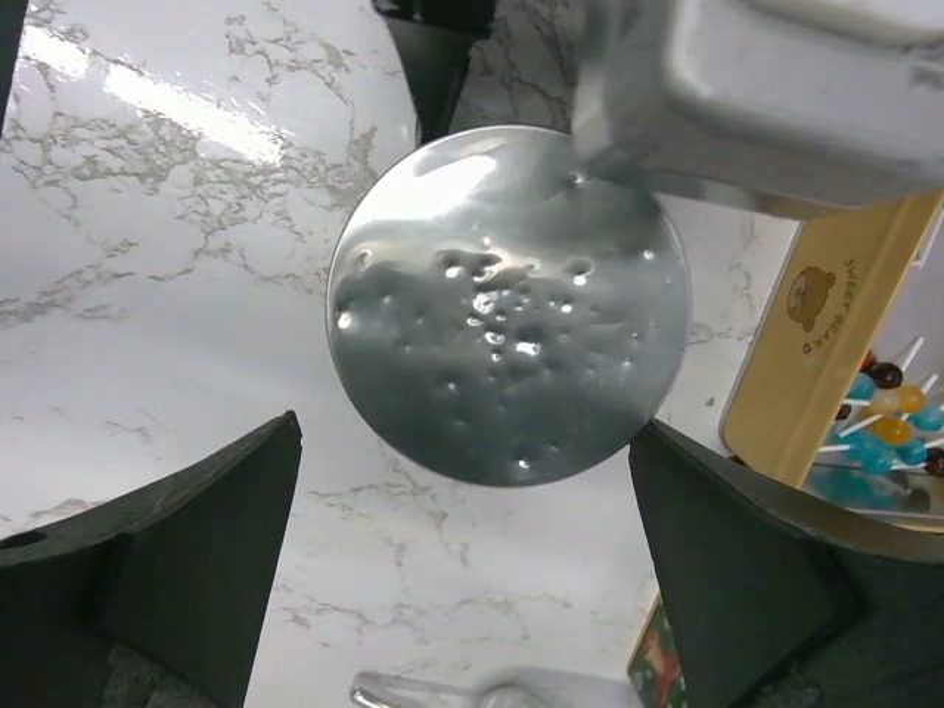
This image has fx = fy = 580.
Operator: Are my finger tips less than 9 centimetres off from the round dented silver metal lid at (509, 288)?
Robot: yes
